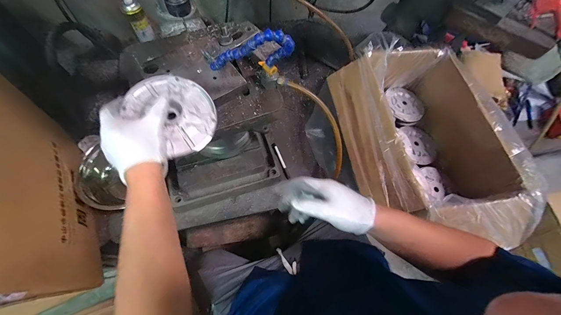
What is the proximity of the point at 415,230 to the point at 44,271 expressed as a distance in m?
0.660

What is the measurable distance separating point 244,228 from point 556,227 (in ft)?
3.303

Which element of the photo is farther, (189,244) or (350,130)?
(189,244)

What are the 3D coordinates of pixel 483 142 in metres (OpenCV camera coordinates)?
(0.531, -0.040, 0.637)

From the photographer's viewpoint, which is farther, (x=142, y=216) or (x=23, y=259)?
(x=23, y=259)

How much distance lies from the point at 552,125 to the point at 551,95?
7.85 inches

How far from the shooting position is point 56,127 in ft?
2.083

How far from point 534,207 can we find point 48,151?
1079 mm

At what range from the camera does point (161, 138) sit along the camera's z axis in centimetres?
35.0

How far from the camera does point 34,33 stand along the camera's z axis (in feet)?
2.922

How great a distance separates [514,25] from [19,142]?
1.162 meters

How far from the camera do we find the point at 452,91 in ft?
2.262

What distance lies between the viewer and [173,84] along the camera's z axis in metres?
0.406

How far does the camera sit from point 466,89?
652mm

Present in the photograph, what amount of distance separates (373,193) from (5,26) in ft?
3.056

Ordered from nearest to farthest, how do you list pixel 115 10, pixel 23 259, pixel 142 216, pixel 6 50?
pixel 142 216 → pixel 23 259 → pixel 6 50 → pixel 115 10

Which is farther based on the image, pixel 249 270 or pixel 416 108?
pixel 416 108

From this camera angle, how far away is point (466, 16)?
63.7 cm

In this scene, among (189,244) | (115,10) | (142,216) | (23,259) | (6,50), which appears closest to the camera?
(142,216)

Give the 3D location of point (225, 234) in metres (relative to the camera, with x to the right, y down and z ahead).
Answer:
(-0.220, 0.309, 0.972)

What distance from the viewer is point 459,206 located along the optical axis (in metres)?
0.505

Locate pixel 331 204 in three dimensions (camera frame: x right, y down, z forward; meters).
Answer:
(0.072, 0.067, 0.345)

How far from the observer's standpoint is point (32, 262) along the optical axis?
438 mm
